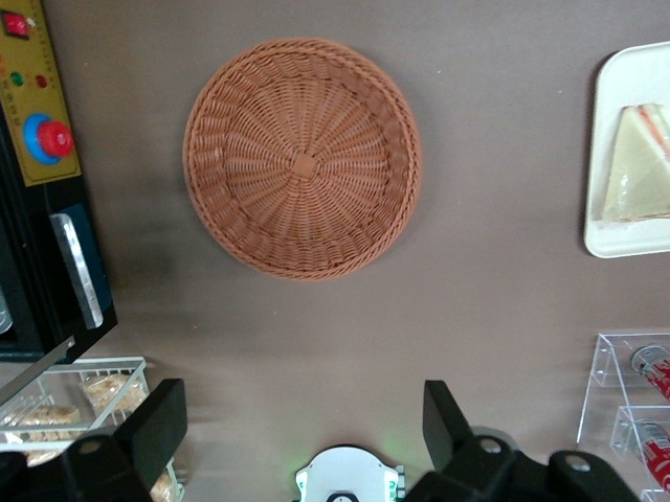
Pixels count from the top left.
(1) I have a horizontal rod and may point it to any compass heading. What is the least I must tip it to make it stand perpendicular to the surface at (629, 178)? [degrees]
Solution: 4
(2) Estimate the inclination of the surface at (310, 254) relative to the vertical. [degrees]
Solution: 38
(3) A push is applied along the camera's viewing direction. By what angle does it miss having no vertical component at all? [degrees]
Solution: 69
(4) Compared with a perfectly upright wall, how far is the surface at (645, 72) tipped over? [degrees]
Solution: 89
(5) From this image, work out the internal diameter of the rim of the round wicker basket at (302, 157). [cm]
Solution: 27.4
